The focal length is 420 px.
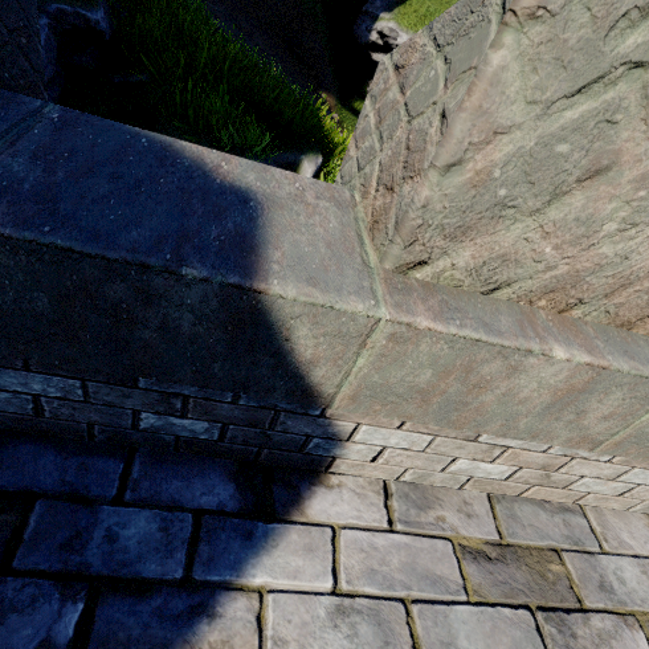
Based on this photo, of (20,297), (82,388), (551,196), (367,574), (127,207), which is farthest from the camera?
(367,574)

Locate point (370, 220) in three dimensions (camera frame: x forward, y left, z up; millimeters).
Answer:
(1859, -190, 442)

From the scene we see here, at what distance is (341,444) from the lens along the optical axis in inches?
76.9

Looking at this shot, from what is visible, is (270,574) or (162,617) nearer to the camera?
(162,617)

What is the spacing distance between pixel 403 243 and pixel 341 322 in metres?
0.40

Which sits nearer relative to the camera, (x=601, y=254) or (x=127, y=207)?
(x=127, y=207)

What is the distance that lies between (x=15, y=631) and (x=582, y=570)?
2.53m

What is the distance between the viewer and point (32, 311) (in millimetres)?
1305

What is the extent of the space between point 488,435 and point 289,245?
124 centimetres

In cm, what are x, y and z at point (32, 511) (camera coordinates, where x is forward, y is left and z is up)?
(155, 114, -73)

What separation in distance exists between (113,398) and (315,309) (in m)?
0.92

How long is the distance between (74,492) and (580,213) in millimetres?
2175

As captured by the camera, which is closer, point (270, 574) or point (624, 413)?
point (270, 574)

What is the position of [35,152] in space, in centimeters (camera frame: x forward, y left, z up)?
(144, 100, 59)

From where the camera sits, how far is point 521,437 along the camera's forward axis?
6.50 feet

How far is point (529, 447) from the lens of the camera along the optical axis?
2.06 meters

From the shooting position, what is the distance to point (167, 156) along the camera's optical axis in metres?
1.73

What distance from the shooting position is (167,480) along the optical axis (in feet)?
5.98

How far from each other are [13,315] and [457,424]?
174cm

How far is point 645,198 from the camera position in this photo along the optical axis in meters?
1.51

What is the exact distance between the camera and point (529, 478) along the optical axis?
2.28m

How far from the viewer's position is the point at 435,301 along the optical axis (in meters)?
1.59

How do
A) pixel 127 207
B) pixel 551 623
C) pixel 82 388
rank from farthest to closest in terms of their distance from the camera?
pixel 551 623 > pixel 82 388 > pixel 127 207
